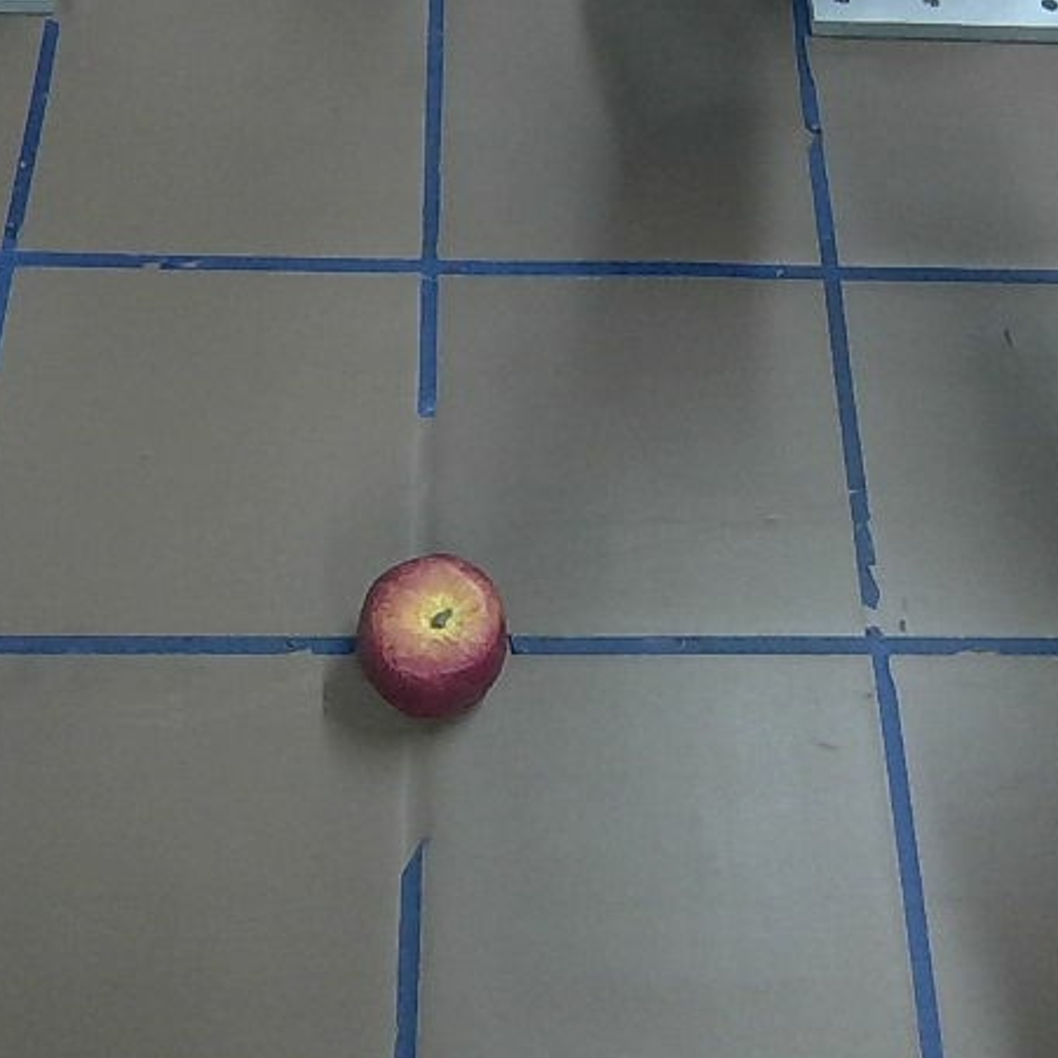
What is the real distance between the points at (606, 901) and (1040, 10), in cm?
65.0
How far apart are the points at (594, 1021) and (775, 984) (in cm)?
8.8
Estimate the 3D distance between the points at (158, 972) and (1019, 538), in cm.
50.0
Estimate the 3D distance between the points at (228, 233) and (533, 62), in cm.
22.8
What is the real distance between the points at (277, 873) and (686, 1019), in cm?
20.7
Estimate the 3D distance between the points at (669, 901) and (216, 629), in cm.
27.0
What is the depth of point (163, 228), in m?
0.98
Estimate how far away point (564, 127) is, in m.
1.03
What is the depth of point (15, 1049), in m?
0.75
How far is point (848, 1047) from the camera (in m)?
0.77
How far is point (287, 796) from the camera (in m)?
0.81
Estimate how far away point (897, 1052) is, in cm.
76.6
